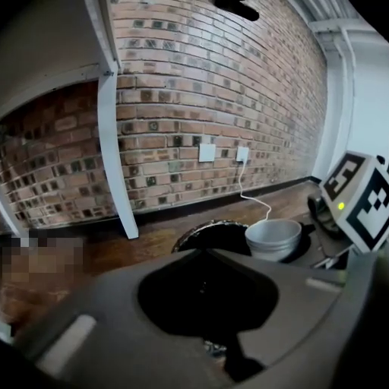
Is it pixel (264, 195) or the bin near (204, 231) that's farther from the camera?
pixel (264, 195)
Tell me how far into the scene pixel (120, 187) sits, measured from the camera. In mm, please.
380
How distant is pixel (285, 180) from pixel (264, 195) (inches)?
17.0
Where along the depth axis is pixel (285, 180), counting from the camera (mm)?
1060
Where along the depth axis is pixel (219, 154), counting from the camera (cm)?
57.9
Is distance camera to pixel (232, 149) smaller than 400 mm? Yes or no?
no
